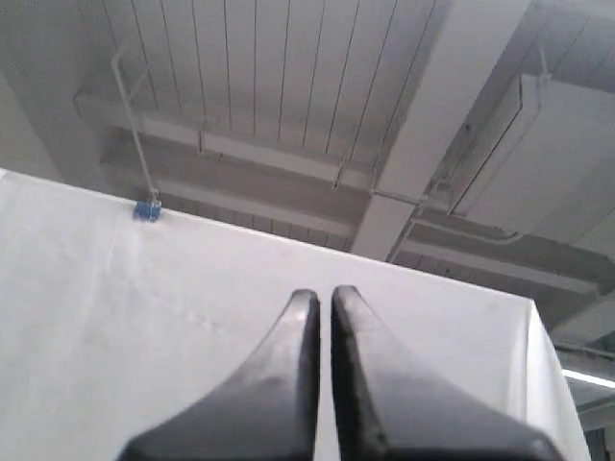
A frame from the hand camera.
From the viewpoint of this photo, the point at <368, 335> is 0.089 meters away.
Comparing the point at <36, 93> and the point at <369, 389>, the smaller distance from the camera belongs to the point at <369, 389>.
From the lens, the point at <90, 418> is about 0.643 meters away.
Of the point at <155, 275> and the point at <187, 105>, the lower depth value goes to the point at <155, 275>.
